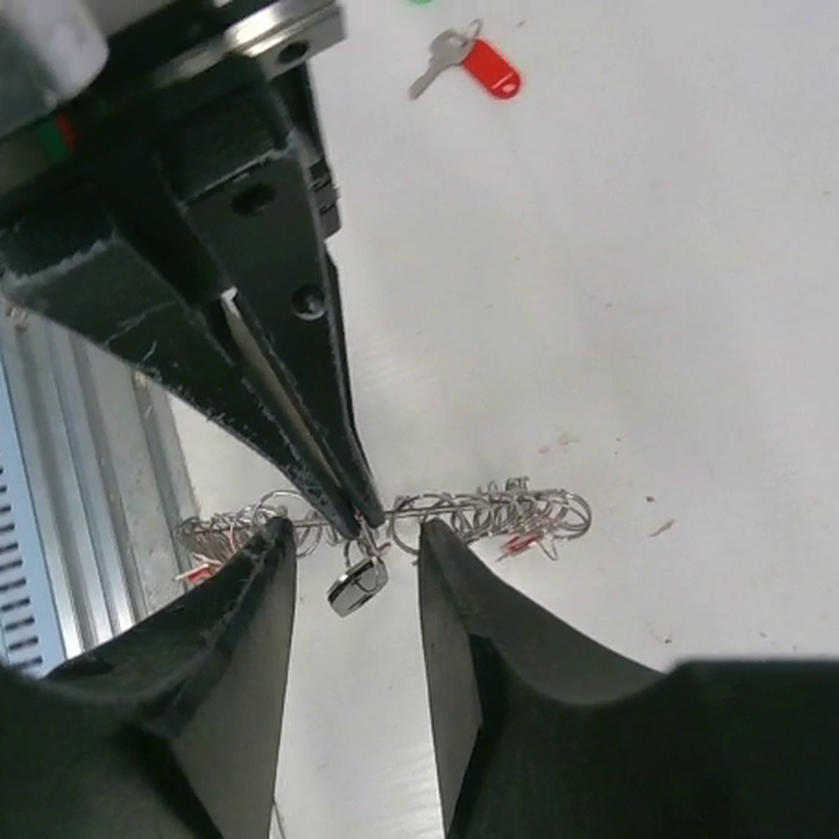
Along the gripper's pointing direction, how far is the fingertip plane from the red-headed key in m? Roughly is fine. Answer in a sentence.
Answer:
The red-headed key lies ahead of the gripper tips, along the gripper axis, by 0.38 m.
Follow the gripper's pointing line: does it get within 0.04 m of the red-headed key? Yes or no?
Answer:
No.
